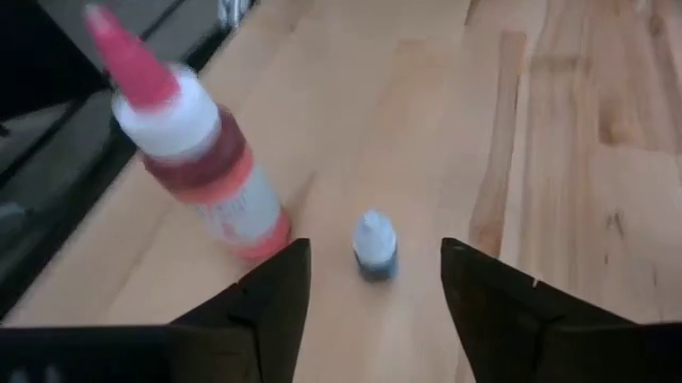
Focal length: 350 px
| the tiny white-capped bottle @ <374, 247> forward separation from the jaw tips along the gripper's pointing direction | 2 cm. |
